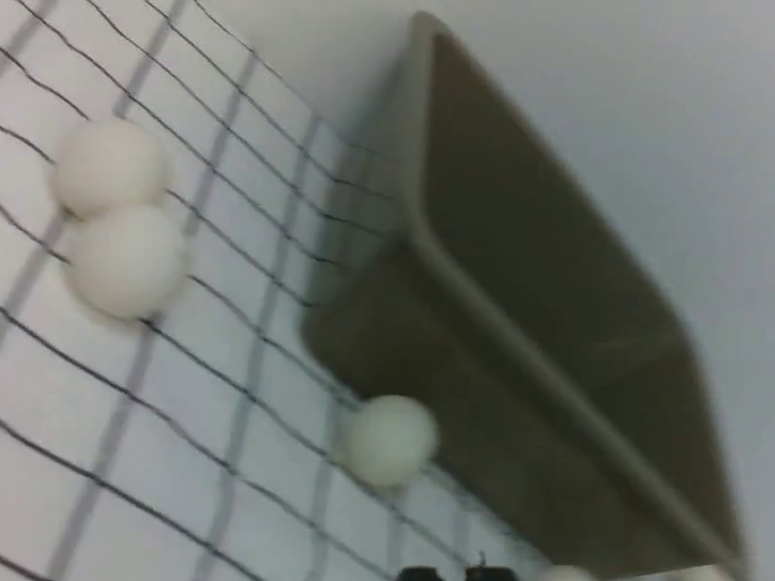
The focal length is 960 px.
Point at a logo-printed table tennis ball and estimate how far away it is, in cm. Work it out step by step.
Pixel: (115, 162)
Edges: (54, 178), (163, 152)
Span in the image = √((163 − 54)² + (178 − 152)²) = 112 px
Actual span ≈ 4.4 cm
Depth = focal length × actual span / span in the image = 960 × 4.4 / 112 = 37.7 cm
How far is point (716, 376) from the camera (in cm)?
67.7
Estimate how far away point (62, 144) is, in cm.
36.8
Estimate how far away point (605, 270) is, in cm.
59.7
